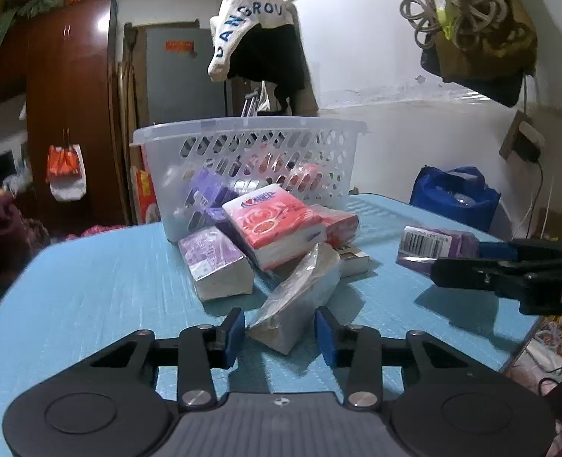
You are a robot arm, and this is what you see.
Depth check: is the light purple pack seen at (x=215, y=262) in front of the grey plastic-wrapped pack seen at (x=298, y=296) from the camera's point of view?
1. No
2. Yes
1.
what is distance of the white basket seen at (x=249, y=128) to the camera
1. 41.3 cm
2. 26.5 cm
2.
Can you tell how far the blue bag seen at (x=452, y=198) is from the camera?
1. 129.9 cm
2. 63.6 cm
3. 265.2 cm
2.
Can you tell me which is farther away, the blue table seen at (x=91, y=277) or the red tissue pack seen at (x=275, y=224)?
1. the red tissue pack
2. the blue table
2.
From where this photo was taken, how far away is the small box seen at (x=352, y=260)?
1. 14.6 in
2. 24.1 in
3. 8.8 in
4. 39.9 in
3.
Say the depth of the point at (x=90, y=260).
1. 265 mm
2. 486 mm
1.
